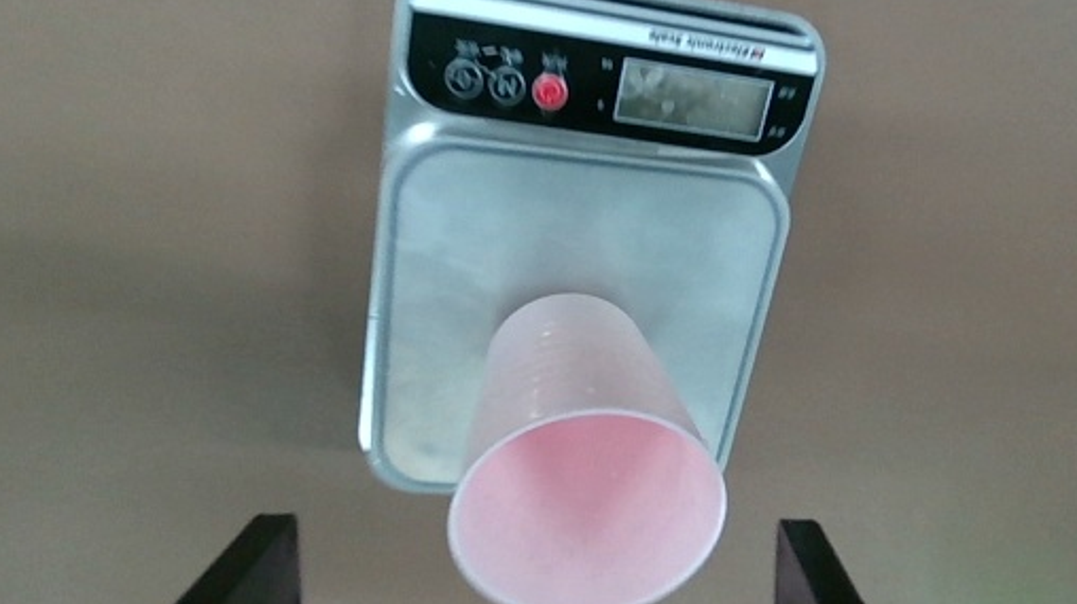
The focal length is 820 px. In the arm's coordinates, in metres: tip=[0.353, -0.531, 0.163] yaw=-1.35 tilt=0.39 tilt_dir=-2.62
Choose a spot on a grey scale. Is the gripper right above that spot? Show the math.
Grey scale: pixel (581, 251)
Spot straight below the gripper: (512, 235)
Offset right in the picture ~ 0.024 m
Offset up in the picture ~ -0.008 m
Picture right, in the arm's axes = (cos(yaw), sin(yaw)) = (cos(-1.35), sin(-1.35)) = (0.219, -0.976)
Picture up, in the arm's axes = (-sin(yaw), cos(yaw)) = (0.976, 0.219)
Move = offset right * picture right + offset up * picture up = 0.024 * (0.219, -0.976) + (-0.008) * (0.976, 0.219) = (-0.003, -0.025) m
New position = tip + move = (0.353, -0.531) + (-0.003, -0.025) = (0.350, -0.556) m
Distance to move = sqrt((-0.003)**2 + (-0.025)**2) = 0.025 m
Lined up (within 0.02 m)? 0.025 >= 0.02, so no
